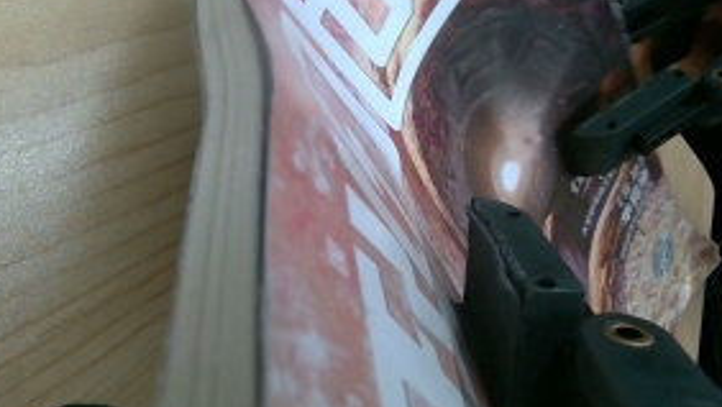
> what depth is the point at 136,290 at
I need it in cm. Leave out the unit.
12.4
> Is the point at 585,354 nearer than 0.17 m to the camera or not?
Yes
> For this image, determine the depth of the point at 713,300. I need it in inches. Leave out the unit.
35.3
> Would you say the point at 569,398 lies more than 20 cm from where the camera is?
No
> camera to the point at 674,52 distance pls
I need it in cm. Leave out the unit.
21.0
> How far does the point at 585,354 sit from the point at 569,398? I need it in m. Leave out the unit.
0.013
